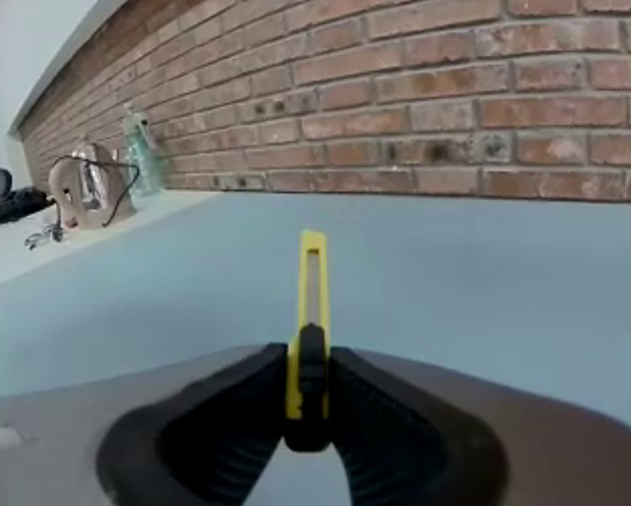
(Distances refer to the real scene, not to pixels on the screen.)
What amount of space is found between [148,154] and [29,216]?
696 millimetres

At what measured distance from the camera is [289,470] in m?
0.163

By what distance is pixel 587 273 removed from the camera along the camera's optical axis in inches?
10.17

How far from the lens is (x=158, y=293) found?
1.190 ft

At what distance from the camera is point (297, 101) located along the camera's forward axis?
0.586 metres

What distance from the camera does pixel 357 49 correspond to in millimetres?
475

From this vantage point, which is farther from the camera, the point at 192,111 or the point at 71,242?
the point at 192,111

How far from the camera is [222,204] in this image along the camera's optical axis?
697 mm

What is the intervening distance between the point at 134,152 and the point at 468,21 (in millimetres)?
935

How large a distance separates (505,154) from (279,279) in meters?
0.405

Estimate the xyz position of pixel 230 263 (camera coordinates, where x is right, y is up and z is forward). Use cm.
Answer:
(-11.7, -1.5, 41.8)

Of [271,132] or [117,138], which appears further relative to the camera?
[117,138]

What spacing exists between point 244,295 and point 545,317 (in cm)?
29.5

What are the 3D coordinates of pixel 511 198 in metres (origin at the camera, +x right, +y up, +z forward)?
(0.332, 0.084, 0.464)

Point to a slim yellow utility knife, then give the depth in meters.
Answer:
[311,315], 0.128 meters

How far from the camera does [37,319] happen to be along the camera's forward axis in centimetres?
32.3

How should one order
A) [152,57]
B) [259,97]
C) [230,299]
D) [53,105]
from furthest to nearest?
[53,105]
[152,57]
[259,97]
[230,299]

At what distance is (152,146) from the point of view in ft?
2.676
